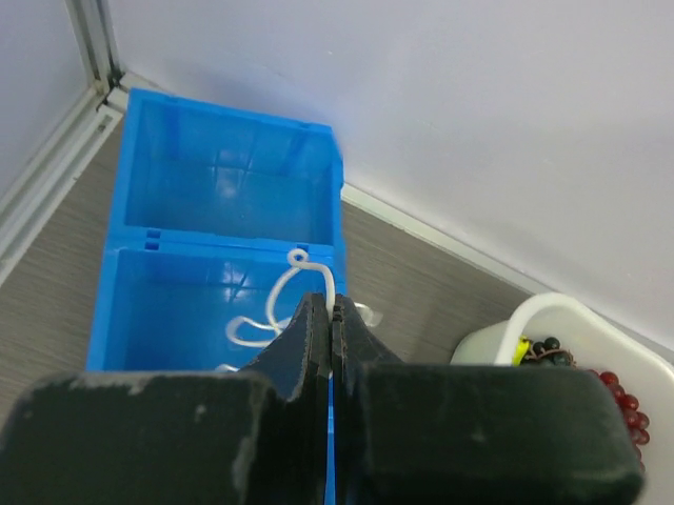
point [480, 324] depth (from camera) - 23 inches
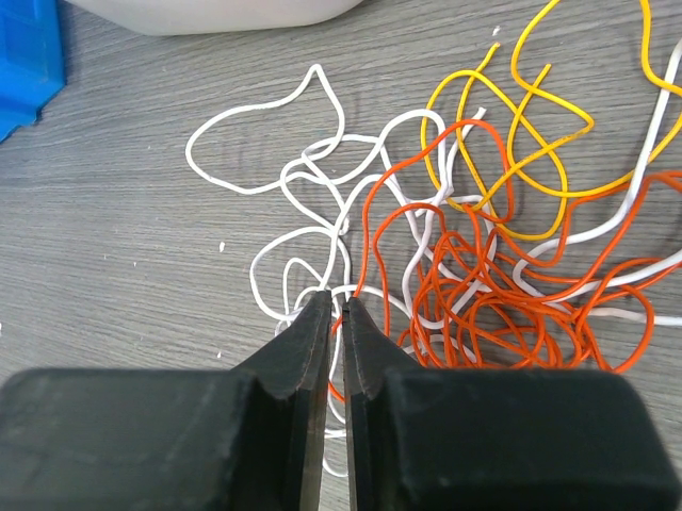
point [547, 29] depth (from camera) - 6 inches
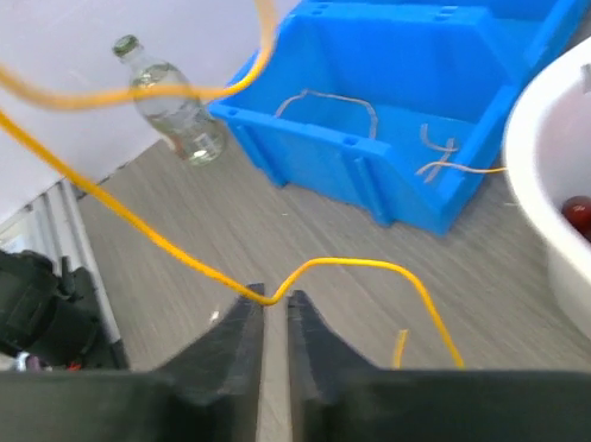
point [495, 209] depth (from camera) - 16 inches
